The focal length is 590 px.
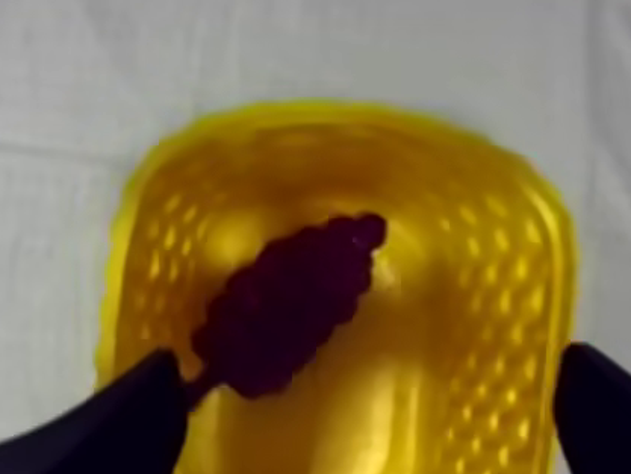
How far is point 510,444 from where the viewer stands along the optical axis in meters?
0.211

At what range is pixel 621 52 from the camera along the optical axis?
1.064 feet

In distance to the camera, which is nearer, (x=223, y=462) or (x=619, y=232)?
(x=223, y=462)

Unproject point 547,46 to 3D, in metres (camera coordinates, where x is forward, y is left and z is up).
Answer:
(0.322, -0.137, 0.116)

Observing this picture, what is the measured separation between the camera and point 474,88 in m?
0.315

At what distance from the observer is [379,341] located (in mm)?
278

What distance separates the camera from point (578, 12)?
0.326 meters

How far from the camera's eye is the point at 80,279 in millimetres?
277

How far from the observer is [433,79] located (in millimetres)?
313

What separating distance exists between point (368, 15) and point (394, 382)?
19.7cm

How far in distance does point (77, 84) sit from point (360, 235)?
169mm

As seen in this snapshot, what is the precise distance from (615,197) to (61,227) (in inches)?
12.09

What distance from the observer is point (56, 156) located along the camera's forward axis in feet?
0.926

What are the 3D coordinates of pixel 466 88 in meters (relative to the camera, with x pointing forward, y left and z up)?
(0.314, -0.083, 0.083)

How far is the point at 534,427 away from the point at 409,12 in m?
0.232

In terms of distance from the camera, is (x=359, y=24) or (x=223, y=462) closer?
(x=223, y=462)
